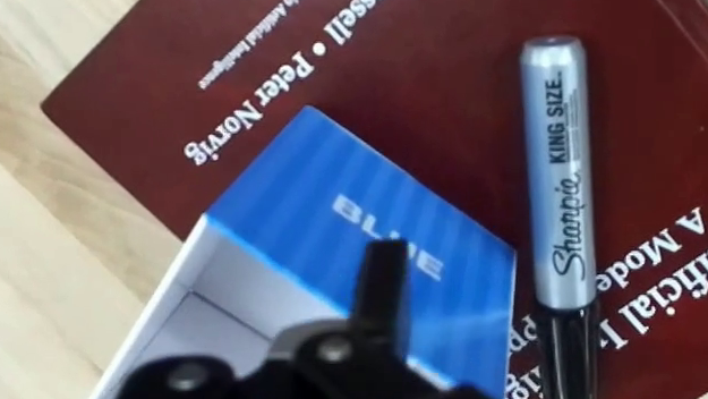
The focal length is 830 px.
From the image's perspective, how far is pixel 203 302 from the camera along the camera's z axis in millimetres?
328

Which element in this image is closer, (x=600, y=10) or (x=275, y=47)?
(x=600, y=10)

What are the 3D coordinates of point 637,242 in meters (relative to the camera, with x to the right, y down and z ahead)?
(0.099, 0.015, 0.281)

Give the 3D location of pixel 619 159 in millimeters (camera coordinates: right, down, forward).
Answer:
(89, -14, 271)

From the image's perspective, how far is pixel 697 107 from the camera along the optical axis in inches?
10.13

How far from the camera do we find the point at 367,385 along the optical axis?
0.109 meters

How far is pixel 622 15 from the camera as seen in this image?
0.252 m

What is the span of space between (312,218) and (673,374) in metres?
0.156

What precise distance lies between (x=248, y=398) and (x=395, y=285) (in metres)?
0.033

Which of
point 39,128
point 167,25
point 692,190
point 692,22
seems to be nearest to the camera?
point 692,22

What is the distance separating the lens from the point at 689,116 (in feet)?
0.849

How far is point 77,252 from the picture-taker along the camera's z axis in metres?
0.376

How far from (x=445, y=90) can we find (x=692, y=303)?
117 mm

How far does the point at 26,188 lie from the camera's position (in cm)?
36.9

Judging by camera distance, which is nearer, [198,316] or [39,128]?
[198,316]

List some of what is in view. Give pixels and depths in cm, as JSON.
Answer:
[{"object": "thick maroon hardcover book", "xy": [657, 113], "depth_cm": 26.1}]

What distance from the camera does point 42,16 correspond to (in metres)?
0.338

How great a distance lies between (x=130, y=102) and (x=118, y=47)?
0.019 meters
